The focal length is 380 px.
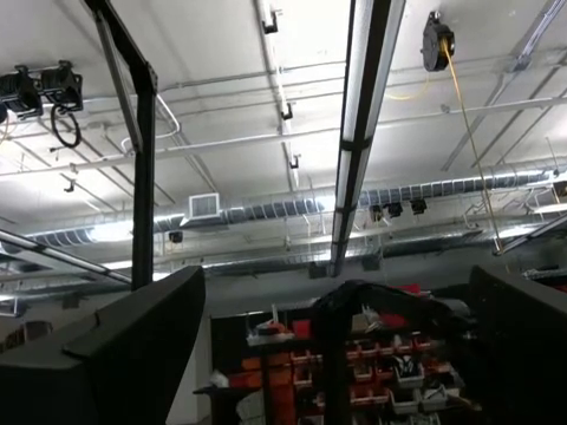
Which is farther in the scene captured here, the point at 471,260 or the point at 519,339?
the point at 471,260

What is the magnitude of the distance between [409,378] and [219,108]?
224.7 centimetres

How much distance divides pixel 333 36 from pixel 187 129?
134.3 centimetres

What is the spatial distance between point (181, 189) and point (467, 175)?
2.916 m

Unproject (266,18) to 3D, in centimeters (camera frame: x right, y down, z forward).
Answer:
(-9.2, -108.4, 212.2)

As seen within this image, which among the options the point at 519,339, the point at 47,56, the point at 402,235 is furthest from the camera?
the point at 402,235

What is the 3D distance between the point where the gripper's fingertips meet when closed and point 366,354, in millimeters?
2550

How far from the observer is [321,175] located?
3.778 metres

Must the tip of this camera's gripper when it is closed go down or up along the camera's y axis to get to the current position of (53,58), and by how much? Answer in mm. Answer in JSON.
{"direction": "up", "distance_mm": 931}

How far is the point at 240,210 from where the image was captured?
149.48 inches

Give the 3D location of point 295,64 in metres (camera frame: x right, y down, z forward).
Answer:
(0.084, -0.963, 2.465)

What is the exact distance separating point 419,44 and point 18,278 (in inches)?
193.90

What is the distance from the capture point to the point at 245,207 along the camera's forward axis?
378.5 cm

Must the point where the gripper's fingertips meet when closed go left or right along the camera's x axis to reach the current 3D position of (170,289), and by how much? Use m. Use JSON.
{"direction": "left", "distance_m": 0.042}

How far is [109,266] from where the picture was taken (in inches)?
178.89

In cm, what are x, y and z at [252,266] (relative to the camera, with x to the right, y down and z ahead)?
(-40.7, 71.5, 504.0)

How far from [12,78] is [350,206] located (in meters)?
2.564

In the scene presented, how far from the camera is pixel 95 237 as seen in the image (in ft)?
12.843

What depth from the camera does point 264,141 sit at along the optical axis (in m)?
3.135

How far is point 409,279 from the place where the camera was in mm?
5171

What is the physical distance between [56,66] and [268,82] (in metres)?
1.301

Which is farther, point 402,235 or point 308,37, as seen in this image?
point 402,235

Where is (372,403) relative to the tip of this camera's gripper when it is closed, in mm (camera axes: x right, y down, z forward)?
(541, 1167, 2195)

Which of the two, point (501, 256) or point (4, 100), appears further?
point (501, 256)

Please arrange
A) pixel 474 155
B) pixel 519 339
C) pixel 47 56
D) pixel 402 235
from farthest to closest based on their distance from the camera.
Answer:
pixel 402 235 → pixel 474 155 → pixel 47 56 → pixel 519 339

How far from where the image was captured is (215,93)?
2.663 meters

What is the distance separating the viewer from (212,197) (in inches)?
148.78
